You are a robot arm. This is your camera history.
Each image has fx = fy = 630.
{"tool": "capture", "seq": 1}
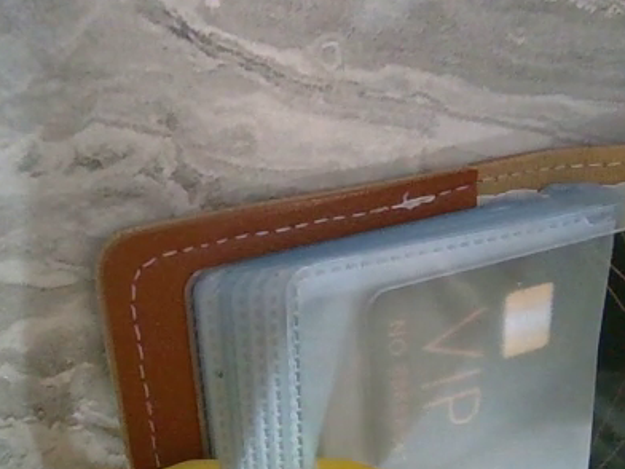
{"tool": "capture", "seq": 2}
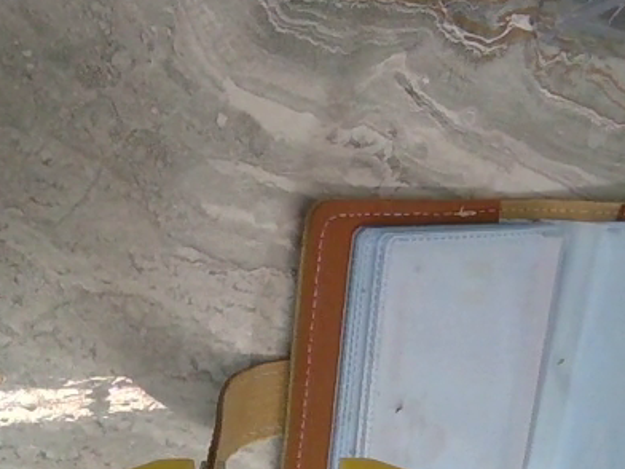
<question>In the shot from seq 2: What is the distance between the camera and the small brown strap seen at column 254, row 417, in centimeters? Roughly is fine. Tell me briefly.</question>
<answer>I'd say 15cm.</answer>
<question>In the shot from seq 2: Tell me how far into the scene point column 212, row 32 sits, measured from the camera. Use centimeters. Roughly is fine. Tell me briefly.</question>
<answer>13cm or so.</answer>
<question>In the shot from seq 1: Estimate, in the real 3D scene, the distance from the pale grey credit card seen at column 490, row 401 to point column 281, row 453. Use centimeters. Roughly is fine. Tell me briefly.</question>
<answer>They're about 3cm apart.</answer>
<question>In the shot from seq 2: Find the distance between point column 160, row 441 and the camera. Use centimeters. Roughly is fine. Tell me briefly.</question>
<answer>Point column 160, row 441 sits about 15cm away.</answer>
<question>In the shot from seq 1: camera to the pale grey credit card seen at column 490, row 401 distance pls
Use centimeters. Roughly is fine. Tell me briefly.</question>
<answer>I'd say 10cm.</answer>
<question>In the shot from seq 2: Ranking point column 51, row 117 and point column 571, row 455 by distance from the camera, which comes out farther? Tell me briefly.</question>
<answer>The more distant is point column 571, row 455.</answer>
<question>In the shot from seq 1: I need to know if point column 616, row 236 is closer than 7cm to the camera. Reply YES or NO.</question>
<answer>NO.</answer>
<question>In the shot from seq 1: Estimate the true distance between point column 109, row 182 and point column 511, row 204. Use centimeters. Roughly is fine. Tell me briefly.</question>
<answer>Around 6cm, point to point.</answer>
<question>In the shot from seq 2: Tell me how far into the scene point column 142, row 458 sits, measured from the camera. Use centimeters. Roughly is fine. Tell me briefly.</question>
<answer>The camera is 15cm from point column 142, row 458.</answer>
